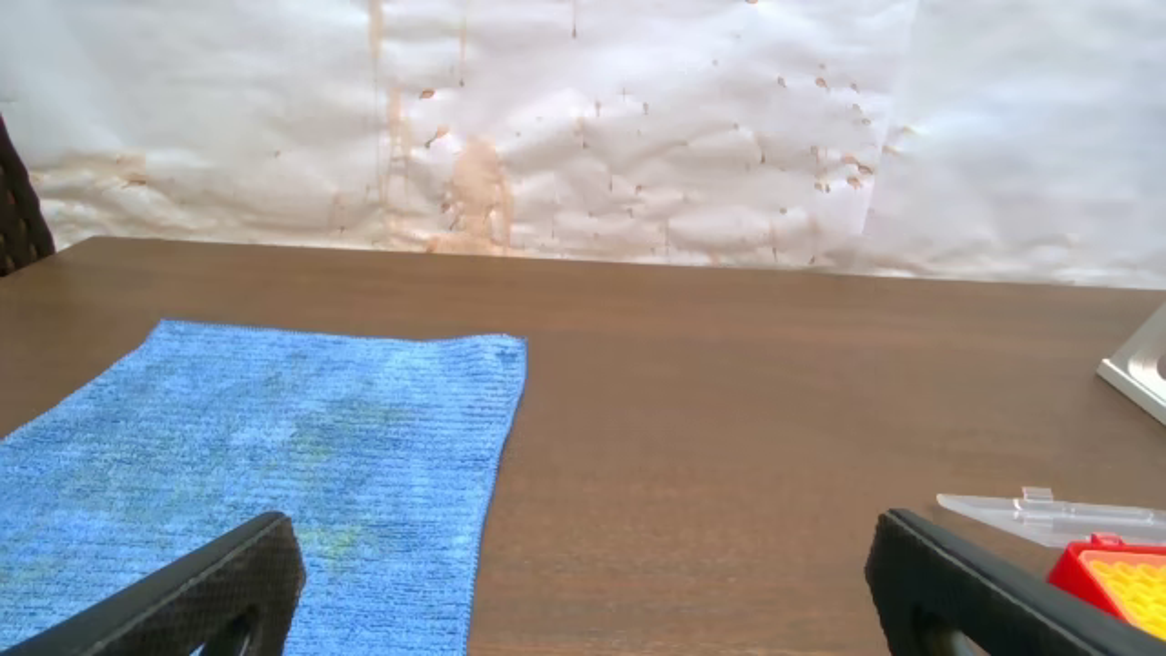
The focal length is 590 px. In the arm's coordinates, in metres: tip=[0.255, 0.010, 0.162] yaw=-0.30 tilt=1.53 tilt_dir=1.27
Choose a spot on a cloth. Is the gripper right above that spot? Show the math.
Cloth: pixel (241, 421)
Going straight down, the gripper lands: below the picture
Gap right in the picture: about -0.215 m
Gap up in the picture: about 0.215 m
Picture right, in the arm's axes = (cos(yaw), sin(yaw)) = (cos(-0.30), sin(-0.30)) = (0.955, -0.296)
Picture up, in the arm's axes = (-sin(yaw), cos(yaw)) = (0.296, 0.955)
Move = gap right * picture right + gap up * picture up = -0.215 * (0.955, -0.296) + 0.215 * (0.296, 0.955) = (-0.142, 0.269) m
New position = tip + move = (0.255, 0.010) + (-0.142, 0.269) = (0.113, 0.279) m
Distance to move = sqrt((-0.142)^2 + 0.269^2) = 0.304 m
Lined up (within 0.02 m)? 0.304 >= 0.02, so no
